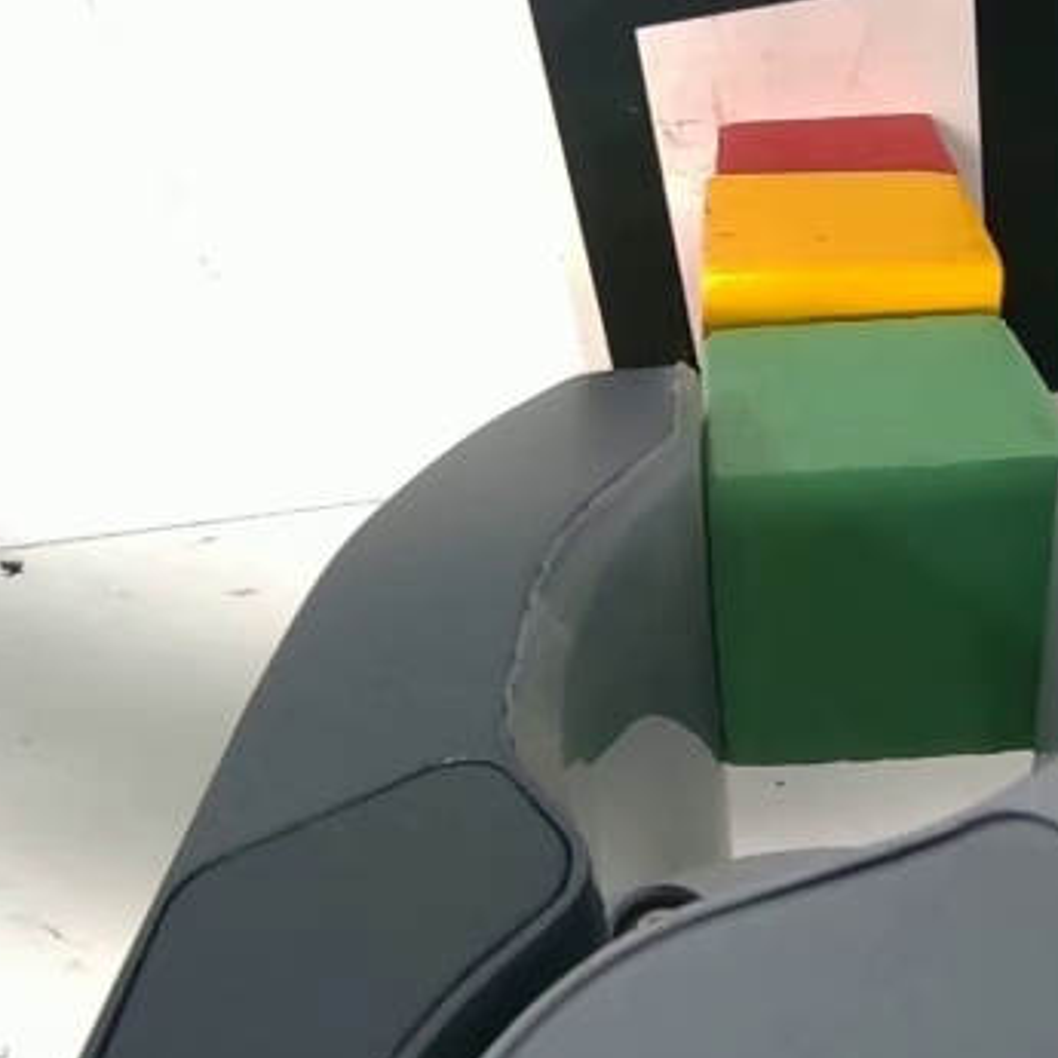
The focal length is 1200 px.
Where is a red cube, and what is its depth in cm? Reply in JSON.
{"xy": [829, 148], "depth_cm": 21.5}
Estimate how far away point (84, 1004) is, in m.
0.383
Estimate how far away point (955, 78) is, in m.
0.222
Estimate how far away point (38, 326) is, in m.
0.252
